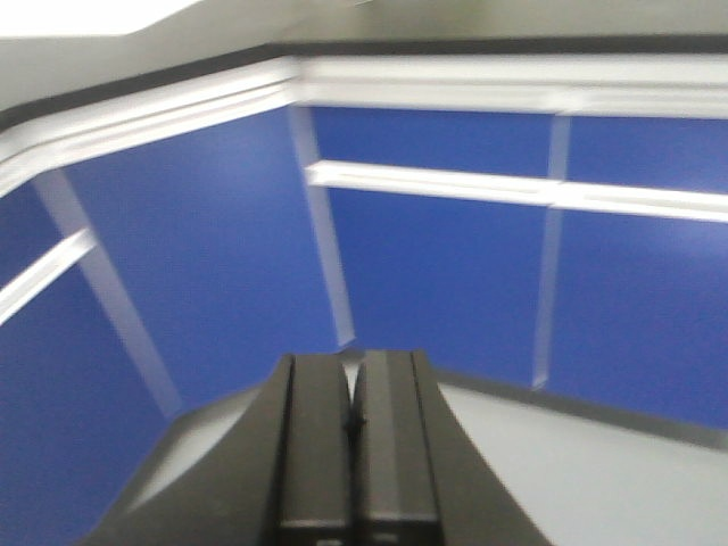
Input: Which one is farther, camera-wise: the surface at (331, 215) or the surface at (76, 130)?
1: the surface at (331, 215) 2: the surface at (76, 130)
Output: 1
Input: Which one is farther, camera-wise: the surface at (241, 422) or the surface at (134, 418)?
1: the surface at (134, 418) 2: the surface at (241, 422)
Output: 1
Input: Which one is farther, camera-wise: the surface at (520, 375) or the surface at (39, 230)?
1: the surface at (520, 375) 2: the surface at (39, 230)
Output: 1
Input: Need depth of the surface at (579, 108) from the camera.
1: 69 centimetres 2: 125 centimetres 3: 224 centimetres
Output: 1
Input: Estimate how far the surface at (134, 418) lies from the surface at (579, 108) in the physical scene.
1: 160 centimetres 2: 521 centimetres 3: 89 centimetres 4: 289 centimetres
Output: 3
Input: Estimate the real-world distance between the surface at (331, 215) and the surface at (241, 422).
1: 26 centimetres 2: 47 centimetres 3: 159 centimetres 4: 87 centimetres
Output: 4
